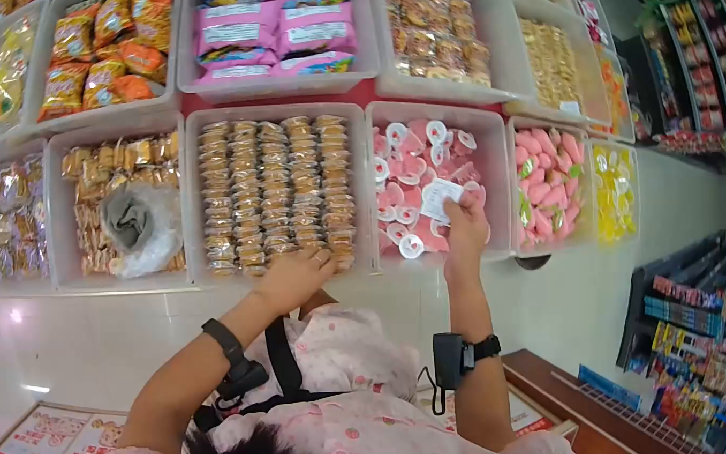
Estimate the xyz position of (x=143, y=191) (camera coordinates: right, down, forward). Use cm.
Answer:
(-37.0, -6.4, 46.8)

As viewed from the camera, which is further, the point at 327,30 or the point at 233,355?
the point at 327,30

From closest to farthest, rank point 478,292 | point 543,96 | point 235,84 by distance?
point 478,292
point 235,84
point 543,96

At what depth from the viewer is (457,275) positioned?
1.344 ft

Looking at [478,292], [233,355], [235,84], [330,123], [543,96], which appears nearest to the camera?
[233,355]

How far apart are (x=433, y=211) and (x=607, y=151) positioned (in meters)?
0.716

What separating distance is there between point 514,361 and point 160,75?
70.30 inches

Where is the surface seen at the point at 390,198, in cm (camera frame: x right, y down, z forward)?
(5.4, -5.5, 64.1)

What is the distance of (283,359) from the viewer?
406 millimetres

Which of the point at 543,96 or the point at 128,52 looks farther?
the point at 543,96

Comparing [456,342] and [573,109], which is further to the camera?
[573,109]

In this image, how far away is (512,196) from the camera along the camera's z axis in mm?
620

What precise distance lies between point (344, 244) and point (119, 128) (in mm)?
484

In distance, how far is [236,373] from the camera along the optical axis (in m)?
0.361

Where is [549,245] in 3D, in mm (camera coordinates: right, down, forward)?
(468, 43, 729)

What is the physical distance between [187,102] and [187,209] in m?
0.197

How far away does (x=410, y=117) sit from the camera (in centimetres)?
62.5

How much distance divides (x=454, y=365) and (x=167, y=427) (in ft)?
1.083

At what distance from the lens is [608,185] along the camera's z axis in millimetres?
736

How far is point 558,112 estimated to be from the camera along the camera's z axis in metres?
0.639

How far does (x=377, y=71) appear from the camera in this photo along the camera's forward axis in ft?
1.513

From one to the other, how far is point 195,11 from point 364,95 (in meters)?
0.349

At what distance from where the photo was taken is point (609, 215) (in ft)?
2.382
